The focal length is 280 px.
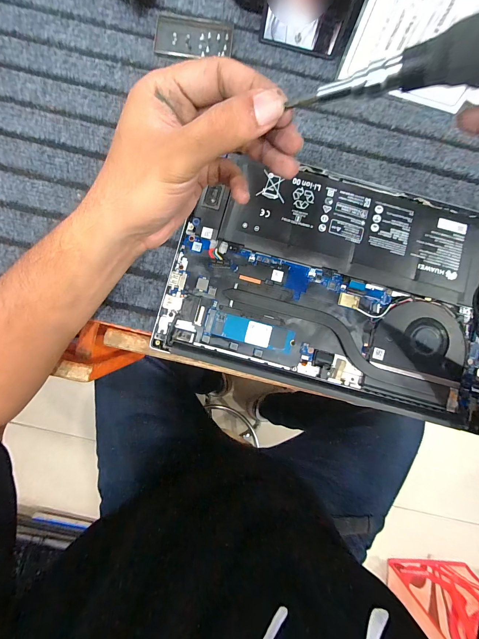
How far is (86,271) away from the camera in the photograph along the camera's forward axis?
0.186m

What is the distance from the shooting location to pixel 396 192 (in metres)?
0.279

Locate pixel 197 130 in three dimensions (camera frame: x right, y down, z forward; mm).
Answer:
(-21, -94, 132)

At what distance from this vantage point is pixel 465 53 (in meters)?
0.093

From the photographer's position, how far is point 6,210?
266 mm

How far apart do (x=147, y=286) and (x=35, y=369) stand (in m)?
0.114

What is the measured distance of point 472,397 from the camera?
0.279 m

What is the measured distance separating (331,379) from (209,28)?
1.255 feet

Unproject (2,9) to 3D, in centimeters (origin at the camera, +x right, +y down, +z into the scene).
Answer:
(-24.9, -32.6, 26.4)

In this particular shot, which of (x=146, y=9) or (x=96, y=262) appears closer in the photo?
(x=96, y=262)

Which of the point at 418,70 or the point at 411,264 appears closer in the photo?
the point at 418,70

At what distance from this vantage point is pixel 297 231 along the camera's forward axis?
0.267 m

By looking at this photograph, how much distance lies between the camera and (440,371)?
27.5 centimetres

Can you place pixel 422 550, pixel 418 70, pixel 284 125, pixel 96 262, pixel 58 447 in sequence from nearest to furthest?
pixel 418 70, pixel 284 125, pixel 96 262, pixel 58 447, pixel 422 550

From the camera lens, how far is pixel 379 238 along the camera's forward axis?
0.273 m

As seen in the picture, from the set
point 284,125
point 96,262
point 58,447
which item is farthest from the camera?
point 58,447

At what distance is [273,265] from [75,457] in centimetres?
108.5

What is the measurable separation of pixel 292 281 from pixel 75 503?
1161mm

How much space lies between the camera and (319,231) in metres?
0.268

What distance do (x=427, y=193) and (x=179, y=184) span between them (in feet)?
0.904

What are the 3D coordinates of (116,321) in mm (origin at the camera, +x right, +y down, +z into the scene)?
(-120, 1, 272)

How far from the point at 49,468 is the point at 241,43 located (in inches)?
47.58

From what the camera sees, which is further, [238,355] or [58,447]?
[58,447]
